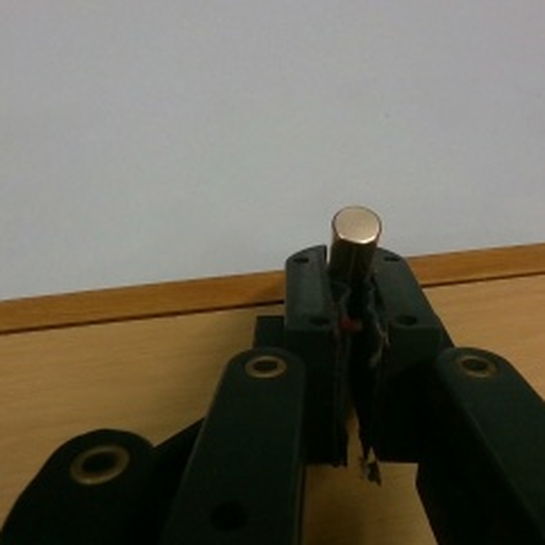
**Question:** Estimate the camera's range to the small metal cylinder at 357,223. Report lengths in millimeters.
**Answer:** approximately 86mm

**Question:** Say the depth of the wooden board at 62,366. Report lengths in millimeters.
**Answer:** approximately 108mm

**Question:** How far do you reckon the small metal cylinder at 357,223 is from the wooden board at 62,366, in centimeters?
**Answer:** approximately 7.2cm

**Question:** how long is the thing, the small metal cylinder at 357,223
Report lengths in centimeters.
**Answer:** approximately 1.3cm

